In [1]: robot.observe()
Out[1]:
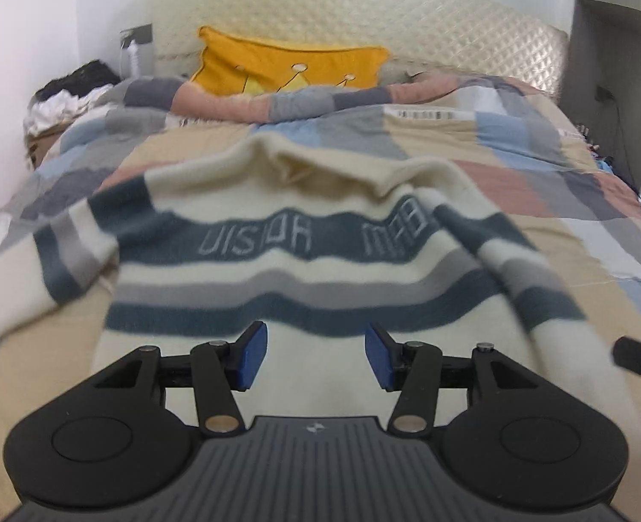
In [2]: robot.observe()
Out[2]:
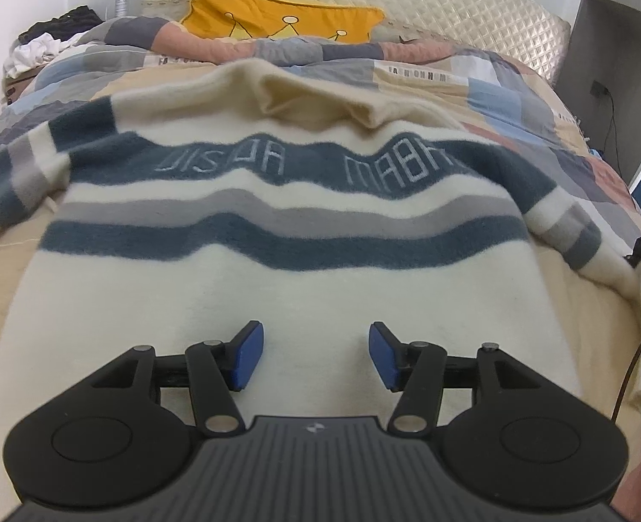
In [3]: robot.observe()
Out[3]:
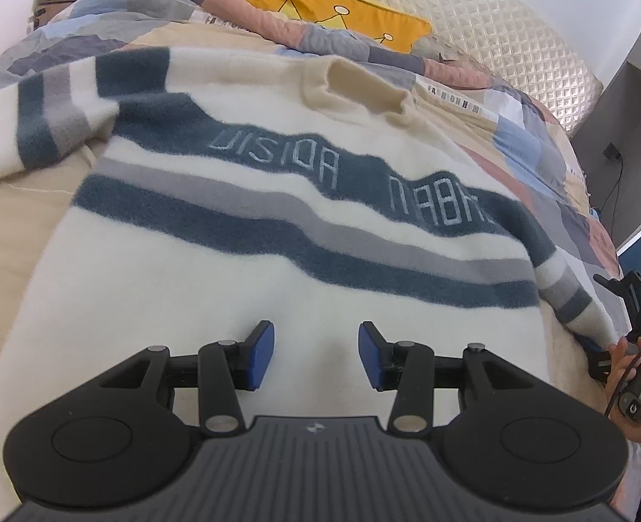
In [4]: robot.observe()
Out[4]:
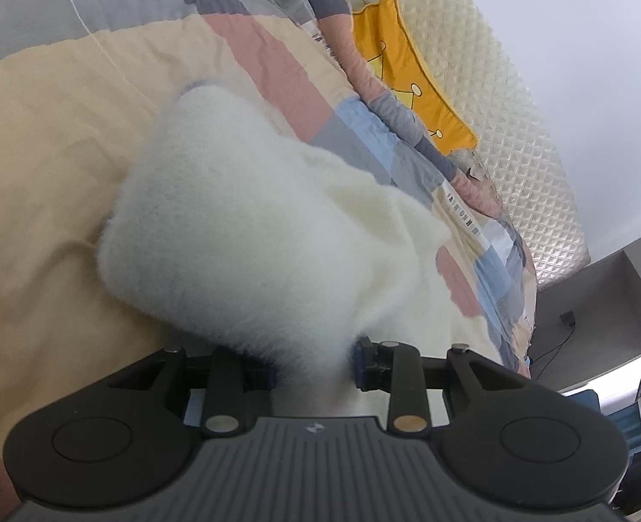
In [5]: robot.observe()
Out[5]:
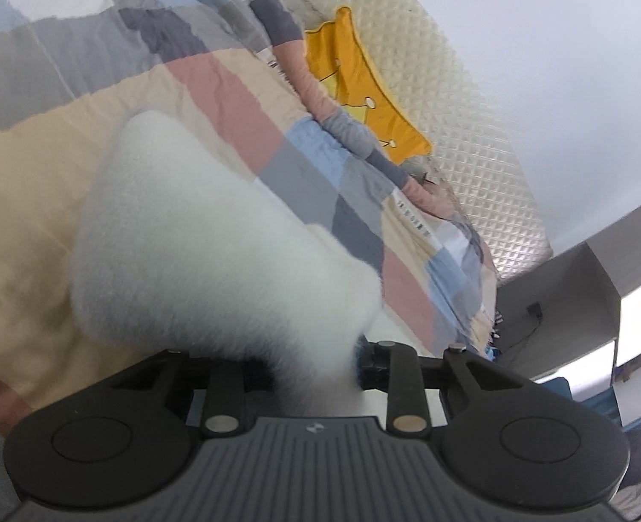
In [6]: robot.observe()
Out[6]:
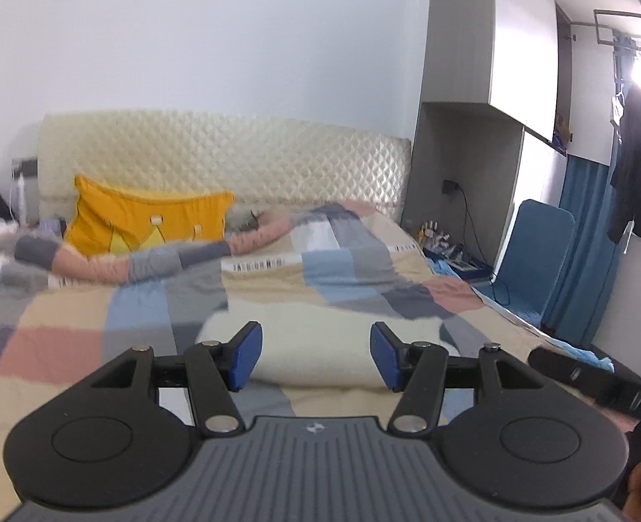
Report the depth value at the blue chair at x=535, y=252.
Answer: ~138.9cm
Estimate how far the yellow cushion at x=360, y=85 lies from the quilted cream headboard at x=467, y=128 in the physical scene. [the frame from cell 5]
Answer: ~51.7cm
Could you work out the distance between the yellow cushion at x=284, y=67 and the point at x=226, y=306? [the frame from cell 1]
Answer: ~90.6cm
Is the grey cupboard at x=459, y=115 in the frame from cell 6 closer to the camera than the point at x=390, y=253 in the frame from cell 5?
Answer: no
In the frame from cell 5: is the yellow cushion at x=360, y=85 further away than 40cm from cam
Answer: yes
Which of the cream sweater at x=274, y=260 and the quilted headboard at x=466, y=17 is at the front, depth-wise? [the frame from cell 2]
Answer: the cream sweater
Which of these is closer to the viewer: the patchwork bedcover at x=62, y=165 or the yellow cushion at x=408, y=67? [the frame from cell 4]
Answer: the patchwork bedcover
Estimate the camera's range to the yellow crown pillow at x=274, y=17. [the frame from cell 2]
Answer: ~76.4cm
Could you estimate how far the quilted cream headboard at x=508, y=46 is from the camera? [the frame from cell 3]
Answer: ~87.8cm
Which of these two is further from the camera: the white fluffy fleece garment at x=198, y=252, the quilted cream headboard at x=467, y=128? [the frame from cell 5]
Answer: the quilted cream headboard
